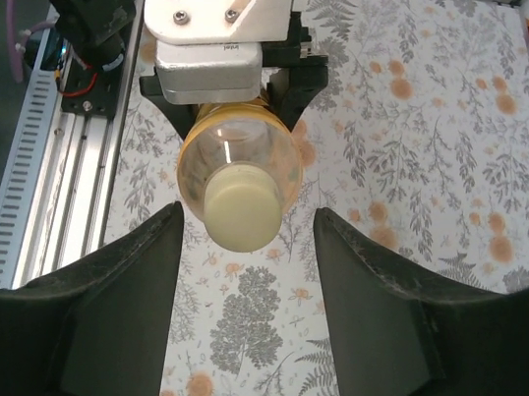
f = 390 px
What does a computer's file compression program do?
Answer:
Makes files take up less space
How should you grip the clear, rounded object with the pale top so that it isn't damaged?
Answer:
Gently, without squeezing hard
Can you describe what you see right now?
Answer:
A white and black robotic gripper holds a clear, yellowish rounded object with a pale top in front of my dark fingers, over a light surface with a grey leaf and orange flower pattern.
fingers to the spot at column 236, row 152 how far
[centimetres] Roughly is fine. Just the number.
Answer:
3
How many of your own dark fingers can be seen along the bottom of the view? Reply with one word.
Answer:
Two
